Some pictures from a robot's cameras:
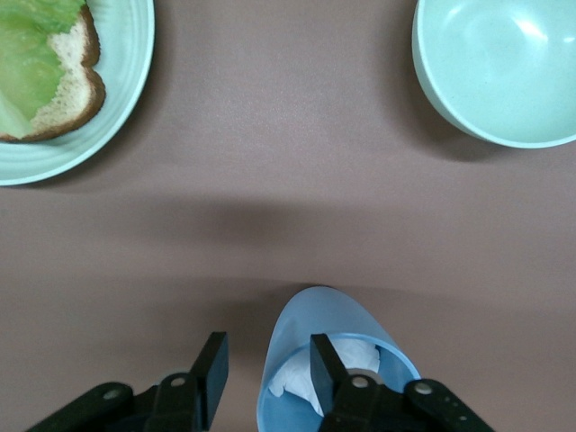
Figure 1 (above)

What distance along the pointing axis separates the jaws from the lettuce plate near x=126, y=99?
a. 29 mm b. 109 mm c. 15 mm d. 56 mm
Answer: d.
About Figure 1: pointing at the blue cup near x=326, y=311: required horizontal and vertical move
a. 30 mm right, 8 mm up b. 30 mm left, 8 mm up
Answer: a.
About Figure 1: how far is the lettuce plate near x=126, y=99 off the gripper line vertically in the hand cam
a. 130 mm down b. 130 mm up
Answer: b.
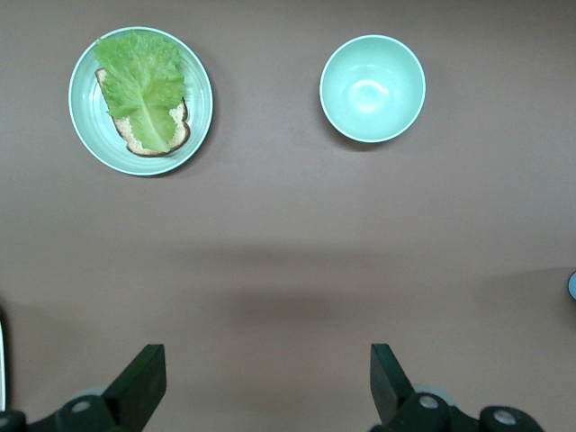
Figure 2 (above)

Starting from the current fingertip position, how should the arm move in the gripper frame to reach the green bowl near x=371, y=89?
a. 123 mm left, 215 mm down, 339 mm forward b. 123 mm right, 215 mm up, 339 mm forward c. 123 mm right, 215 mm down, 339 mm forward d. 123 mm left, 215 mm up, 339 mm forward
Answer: b.
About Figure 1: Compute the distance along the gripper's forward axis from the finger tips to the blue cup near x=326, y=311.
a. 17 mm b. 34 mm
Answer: b.
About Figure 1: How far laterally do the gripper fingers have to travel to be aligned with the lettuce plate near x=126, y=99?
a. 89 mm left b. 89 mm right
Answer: a.
